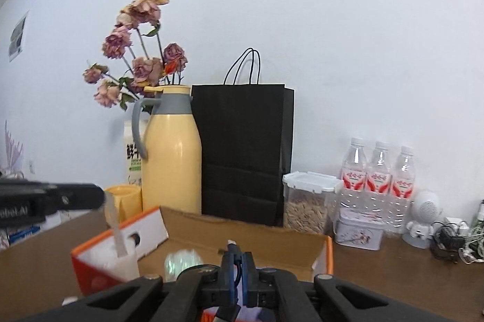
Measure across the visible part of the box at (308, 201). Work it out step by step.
Physical size ≈ 11.4 cm
Endpoints: (284, 198), (334, 205)
Size in the image = √((334 - 284)² + (205 - 198)²) = 50 px
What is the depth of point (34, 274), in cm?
33.8
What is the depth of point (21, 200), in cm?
8.9
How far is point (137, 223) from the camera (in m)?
0.43
